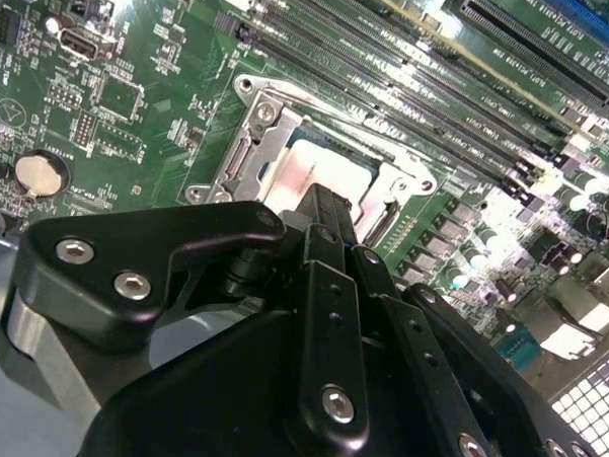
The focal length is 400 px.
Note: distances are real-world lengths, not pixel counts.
Measure how far pixel (126, 177) and pixel (374, 184) are from each other. That's roughly 11.6cm.
Measure how far pixel (80, 9) and pixel (228, 105) are from each other. That's roughly 6.6cm.
Measure how far pixel (210, 330) and pixel (333, 364) are from each other. That's roughly 15.5cm.
From where this photo was taken, how far away is pixel (374, 184)? 18.3cm from the camera.
does pixel (333, 364) sit closer to the lens than pixel (228, 105) does
(yes/no) yes
What's the distance from my viewpoint to pixel (210, 330)? About 21.5cm.
Tell me which of pixel (126, 177) and pixel (34, 251) is more distant from the lens. Farther: pixel (126, 177)
